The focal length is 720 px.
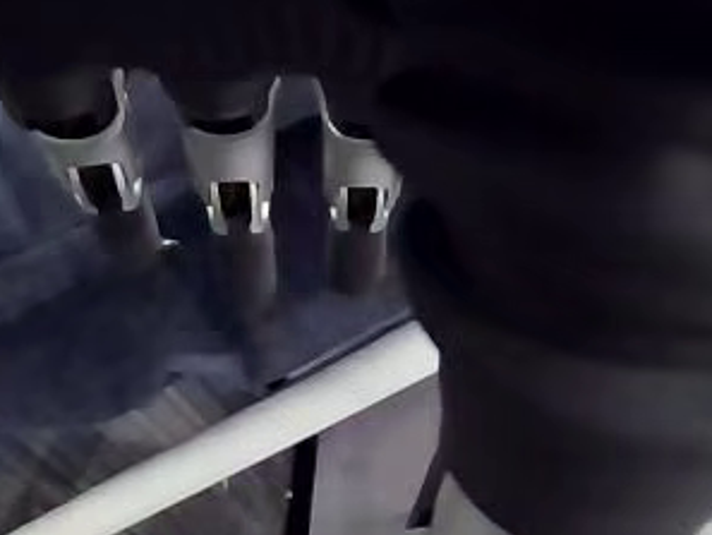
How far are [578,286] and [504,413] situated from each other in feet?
0.08

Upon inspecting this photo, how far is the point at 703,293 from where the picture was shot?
0.06 meters

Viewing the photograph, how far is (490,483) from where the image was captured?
10.9cm

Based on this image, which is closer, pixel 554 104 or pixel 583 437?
pixel 554 104

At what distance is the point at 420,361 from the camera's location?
630mm

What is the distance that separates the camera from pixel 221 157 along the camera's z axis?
136 mm

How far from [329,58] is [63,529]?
76.5 cm

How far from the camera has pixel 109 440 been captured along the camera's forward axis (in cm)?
102.2

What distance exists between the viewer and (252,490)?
125.5 centimetres

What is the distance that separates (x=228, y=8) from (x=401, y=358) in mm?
579

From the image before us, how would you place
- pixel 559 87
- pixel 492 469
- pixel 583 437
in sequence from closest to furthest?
pixel 559 87, pixel 583 437, pixel 492 469

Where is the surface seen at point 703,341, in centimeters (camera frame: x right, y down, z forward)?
(3.1, 0.7, 6.5)

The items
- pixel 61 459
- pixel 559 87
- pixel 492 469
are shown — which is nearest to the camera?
pixel 559 87

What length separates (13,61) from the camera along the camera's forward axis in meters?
0.08

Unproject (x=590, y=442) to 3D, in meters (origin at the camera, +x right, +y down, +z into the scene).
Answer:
(0.026, 0.019, 0.077)

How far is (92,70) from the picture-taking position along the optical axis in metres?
0.08

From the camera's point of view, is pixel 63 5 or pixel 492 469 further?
pixel 492 469

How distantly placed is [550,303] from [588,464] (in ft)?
0.08

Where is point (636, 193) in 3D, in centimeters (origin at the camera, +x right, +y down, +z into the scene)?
(2.1, -0.5, 5.6)

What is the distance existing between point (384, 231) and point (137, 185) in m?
0.05

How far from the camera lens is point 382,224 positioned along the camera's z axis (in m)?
0.14

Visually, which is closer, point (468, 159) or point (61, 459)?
point (468, 159)
